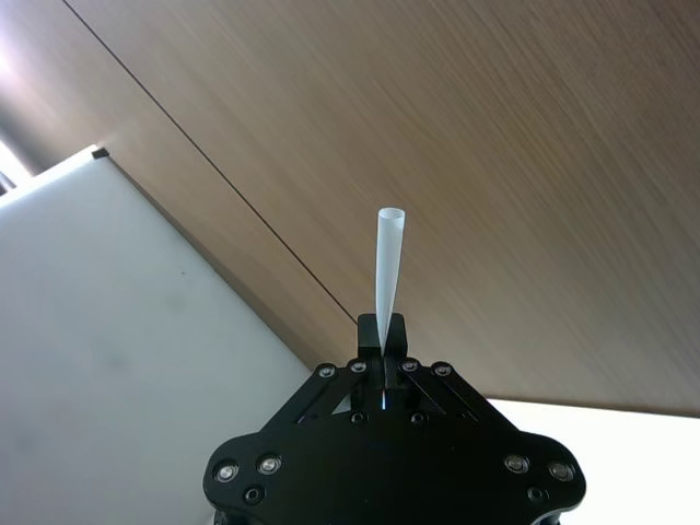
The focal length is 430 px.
Please estimate how far the point at column 167, row 498 lies from the point at column 229, row 60. [centimeters] The vector from the point at column 167, row 498 to the point at column 229, row 60 has a length of 76.0 centimetres.
When you look at this picture and think about how far things are from the camera, which would you say is nearer, the point at column 167, row 498 or the point at column 229, row 60? Checking the point at column 167, row 498 against the point at column 229, row 60, the one with less depth is the point at column 229, row 60.
The point at column 295, row 150 closer than 30 centimetres to the lens? no
For this image, determine the depth of the point at column 457, row 260. [centimeters] The point at column 457, row 260 lies at roughly 38.0 centimetres from the camera.
Estimate the true distance between the point at column 579, row 347 and the point at column 238, row 382. [centimeters] The vector from the point at column 579, row 347 to the point at column 238, row 382 has a length of 68.3 centimetres.
